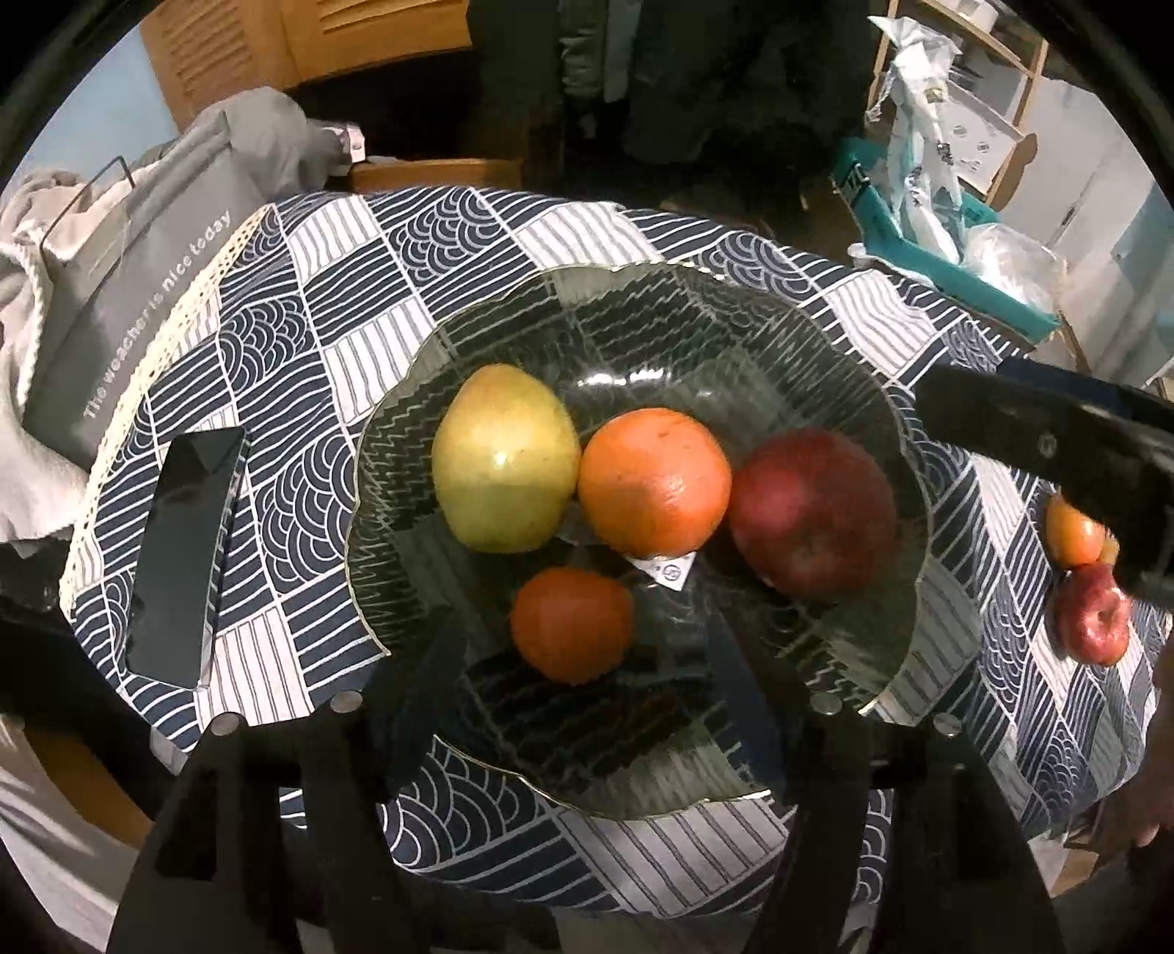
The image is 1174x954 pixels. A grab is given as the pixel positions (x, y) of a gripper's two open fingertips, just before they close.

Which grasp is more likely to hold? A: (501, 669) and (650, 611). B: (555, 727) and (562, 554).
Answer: A

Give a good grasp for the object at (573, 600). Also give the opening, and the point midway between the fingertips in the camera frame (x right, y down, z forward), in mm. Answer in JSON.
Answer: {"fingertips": [[490, 638], [654, 635]], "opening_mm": 67, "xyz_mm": [-5, 58, 176]}

